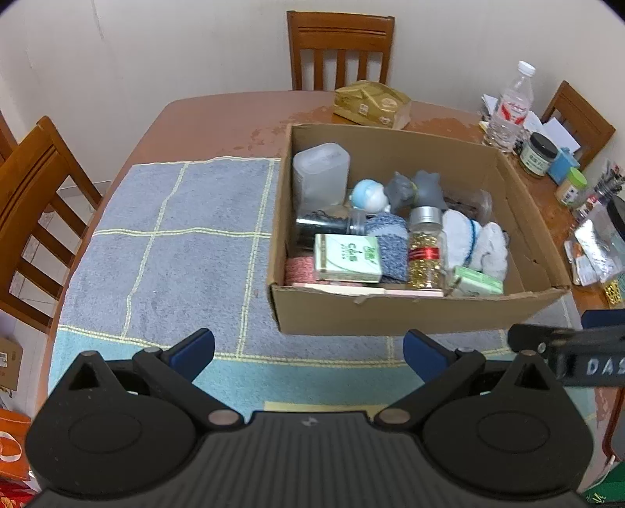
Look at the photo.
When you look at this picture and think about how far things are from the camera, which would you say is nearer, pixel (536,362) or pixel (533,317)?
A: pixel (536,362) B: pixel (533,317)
A
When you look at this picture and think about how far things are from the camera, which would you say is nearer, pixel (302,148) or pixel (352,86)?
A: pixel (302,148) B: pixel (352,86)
A
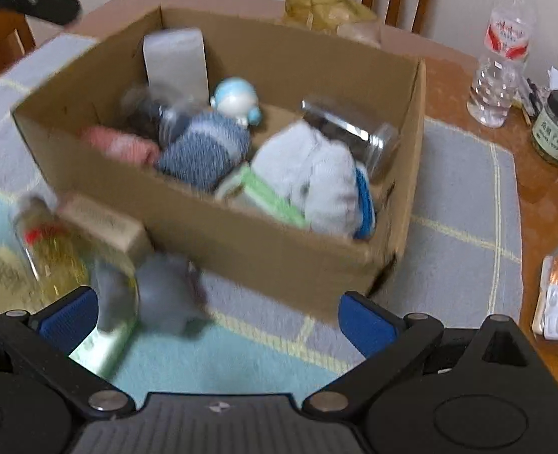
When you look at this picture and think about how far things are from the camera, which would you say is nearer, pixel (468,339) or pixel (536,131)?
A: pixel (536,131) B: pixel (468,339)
B
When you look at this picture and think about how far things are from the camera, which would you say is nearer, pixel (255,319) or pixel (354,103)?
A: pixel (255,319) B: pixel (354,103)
A
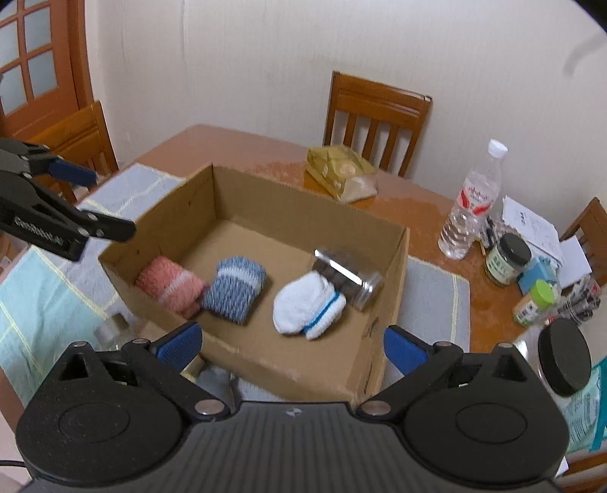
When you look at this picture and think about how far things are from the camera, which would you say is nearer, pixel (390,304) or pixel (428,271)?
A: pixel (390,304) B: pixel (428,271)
A
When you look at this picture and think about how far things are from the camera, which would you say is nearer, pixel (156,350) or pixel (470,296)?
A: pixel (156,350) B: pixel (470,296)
A
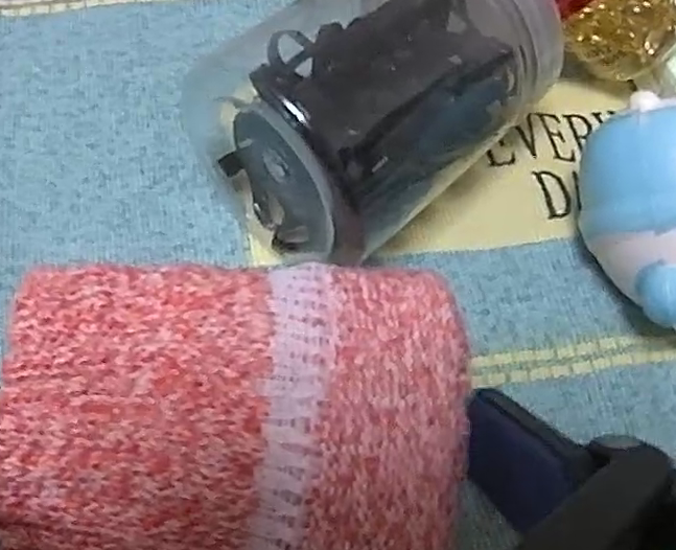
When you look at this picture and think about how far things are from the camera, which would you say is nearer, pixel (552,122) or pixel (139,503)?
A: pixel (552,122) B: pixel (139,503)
B
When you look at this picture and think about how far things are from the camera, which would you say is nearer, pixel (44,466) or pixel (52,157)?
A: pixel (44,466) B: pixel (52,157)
A
